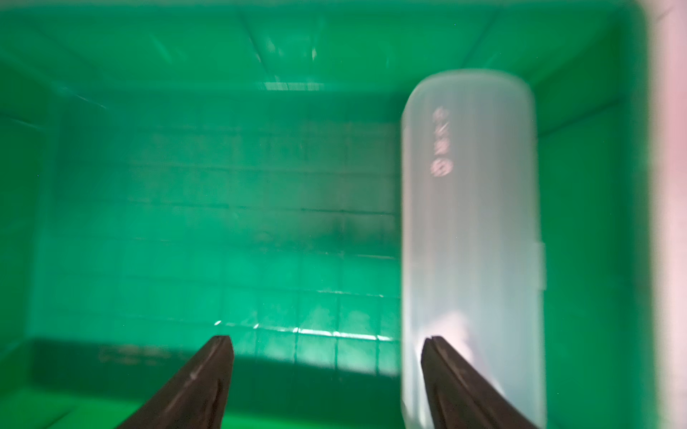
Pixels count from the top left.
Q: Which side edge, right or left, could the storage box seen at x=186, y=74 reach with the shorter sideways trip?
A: left
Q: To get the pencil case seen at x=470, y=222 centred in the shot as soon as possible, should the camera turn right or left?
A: right
